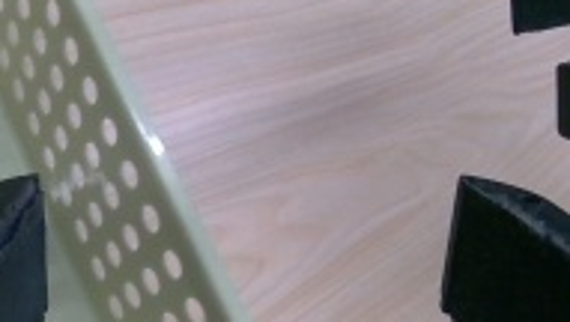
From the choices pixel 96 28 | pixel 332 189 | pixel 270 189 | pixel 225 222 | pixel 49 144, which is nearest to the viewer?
pixel 96 28

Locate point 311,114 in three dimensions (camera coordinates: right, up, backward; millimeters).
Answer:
(13, 24, -342)

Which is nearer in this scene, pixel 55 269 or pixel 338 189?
pixel 55 269

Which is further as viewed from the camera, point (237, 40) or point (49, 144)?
point (237, 40)

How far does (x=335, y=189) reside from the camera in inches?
12.91

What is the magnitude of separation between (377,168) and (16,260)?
28.2 centimetres

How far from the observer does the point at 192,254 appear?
179 millimetres

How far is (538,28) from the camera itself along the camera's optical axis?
24.0cm

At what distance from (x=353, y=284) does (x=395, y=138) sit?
0.095 m

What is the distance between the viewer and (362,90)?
37.2 cm

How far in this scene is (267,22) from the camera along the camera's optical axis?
35.7 centimetres

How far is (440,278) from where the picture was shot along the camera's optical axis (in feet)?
1.107

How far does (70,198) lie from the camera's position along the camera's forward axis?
0.226m

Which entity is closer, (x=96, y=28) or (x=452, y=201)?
(x=96, y=28)

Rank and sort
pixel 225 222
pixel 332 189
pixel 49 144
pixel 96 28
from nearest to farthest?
pixel 96 28 → pixel 49 144 → pixel 225 222 → pixel 332 189

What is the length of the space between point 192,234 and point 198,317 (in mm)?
25

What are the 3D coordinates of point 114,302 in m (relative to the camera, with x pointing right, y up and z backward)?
(-0.059, -0.049, -0.219)

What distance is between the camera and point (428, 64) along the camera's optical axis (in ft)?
1.353

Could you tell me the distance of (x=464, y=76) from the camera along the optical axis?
426mm

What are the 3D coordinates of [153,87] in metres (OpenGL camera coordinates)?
(-0.062, 0.034, -0.299)

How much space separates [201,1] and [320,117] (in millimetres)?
87

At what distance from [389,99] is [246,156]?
0.109 metres

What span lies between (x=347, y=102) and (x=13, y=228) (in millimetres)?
290
